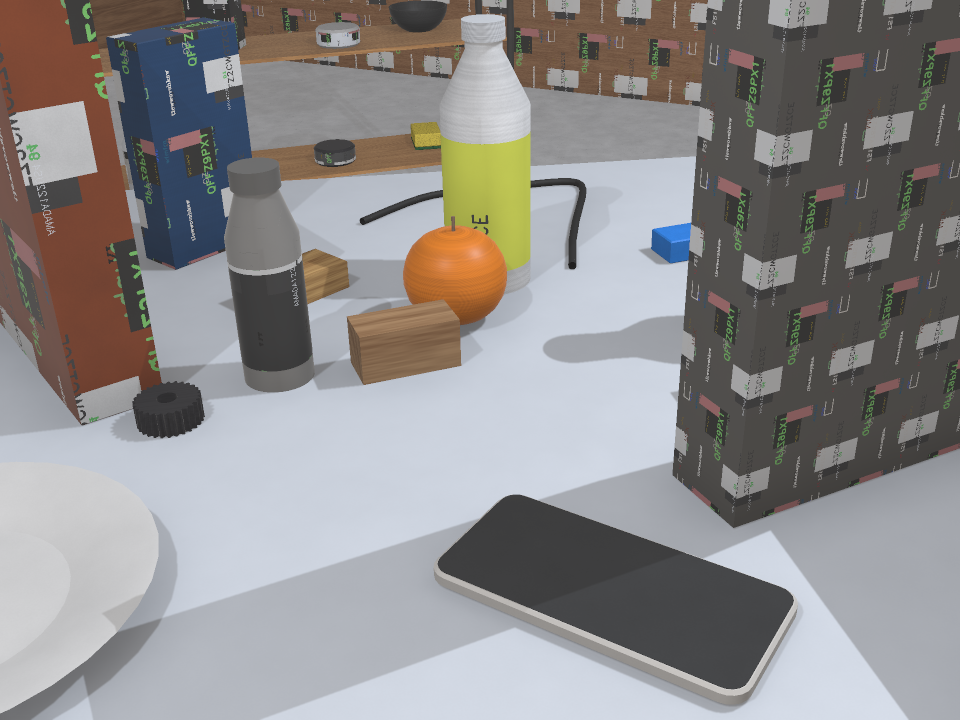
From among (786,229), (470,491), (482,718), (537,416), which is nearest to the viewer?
(482,718)

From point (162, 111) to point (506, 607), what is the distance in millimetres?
493

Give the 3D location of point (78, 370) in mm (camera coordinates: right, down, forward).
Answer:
(-235, 6, 629)

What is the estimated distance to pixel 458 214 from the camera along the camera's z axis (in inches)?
30.29

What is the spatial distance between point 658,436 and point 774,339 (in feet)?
0.453

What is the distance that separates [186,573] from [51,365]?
0.212m

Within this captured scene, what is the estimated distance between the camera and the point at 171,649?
0.476 metres

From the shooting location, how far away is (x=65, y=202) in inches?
23.13

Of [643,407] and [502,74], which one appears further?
[502,74]

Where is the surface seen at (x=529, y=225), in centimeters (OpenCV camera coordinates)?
(3.6, -9.9, 79.0)

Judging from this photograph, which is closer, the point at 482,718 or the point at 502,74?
the point at 482,718

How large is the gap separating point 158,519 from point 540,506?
19.9 cm

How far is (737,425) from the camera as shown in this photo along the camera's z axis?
1.698ft

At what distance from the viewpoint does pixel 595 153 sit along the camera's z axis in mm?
3036

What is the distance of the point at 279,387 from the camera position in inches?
26.48

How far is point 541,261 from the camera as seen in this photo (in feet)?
2.775

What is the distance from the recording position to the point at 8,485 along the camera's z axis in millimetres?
567
